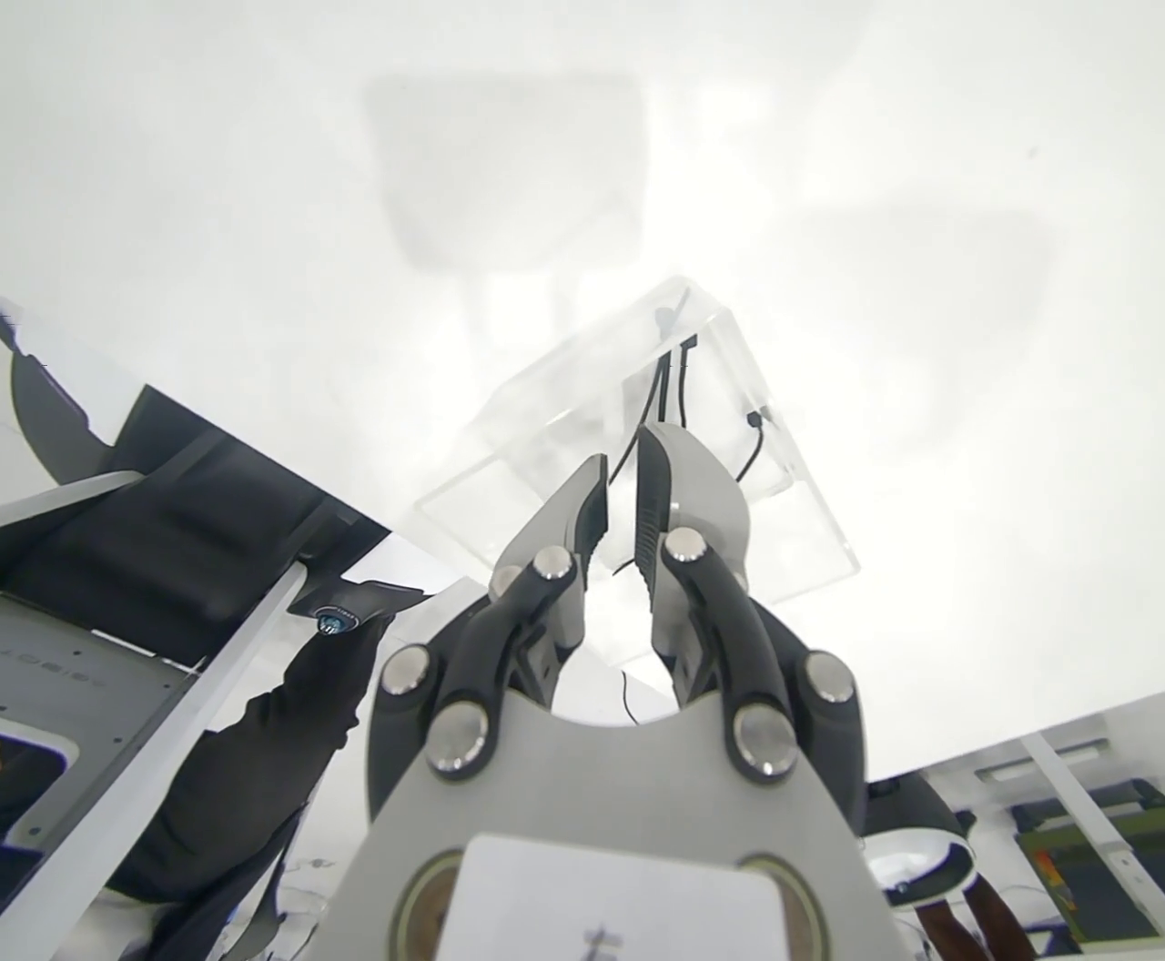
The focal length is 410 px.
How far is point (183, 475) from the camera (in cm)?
44.5
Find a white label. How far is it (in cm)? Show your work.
Position in the image: (523, 899)
Edges: (452, 897), (780, 897)
Span in pixels = 780 - 452 = 328 px
Physical span ≈ 3.4 cm
Depth = focal length * physical span / span in pixels = 410 * 3.4 / 328 = 4.2 cm
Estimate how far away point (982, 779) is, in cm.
168.0
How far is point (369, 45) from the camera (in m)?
0.09
